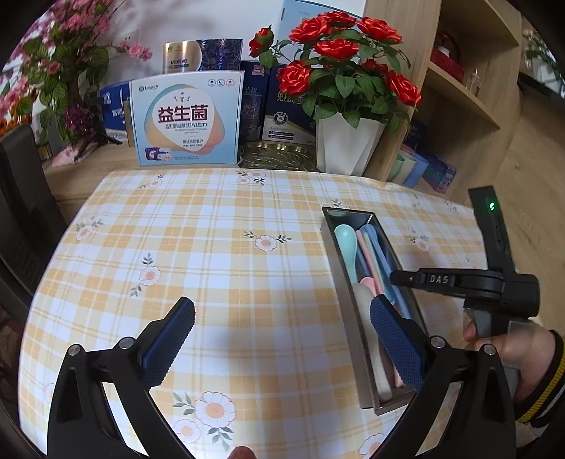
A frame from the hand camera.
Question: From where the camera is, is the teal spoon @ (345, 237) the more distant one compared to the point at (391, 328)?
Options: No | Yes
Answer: Yes

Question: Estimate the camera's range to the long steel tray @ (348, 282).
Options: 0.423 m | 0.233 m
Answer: 0.233 m

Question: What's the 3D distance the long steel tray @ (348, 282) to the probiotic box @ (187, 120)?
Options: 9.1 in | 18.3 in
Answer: 18.3 in

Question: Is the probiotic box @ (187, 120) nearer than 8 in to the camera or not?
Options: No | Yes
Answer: No

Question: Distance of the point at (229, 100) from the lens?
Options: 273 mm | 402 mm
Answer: 402 mm

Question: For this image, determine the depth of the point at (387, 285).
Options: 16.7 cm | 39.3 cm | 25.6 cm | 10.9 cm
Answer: 25.6 cm

